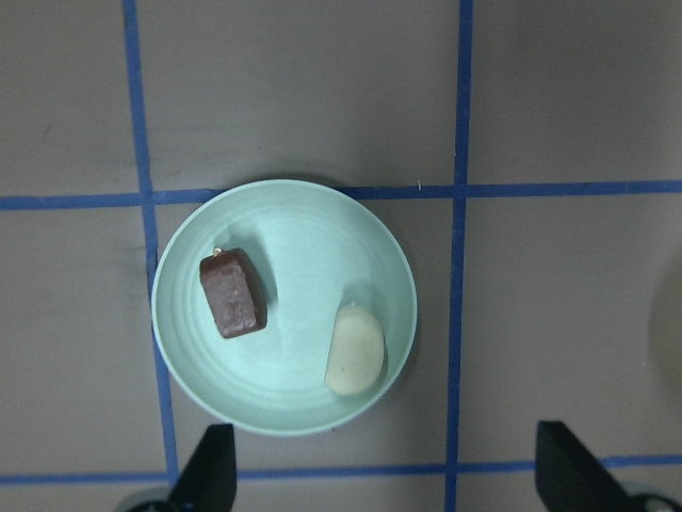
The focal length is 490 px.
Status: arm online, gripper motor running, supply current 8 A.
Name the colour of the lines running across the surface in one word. Blue
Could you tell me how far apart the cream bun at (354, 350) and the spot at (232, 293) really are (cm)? 9.7 centimetres
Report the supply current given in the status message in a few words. 8 A
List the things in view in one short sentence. A pale green plate holds a dark brown block and an off-white rounded object, on a grey surface with lines, with dark gripper fingers at the bottom edge.
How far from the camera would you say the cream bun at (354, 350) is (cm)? 36.3 centimetres
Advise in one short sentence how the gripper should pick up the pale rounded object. Close the jaws gently across its narrower sides and lift it straight up.
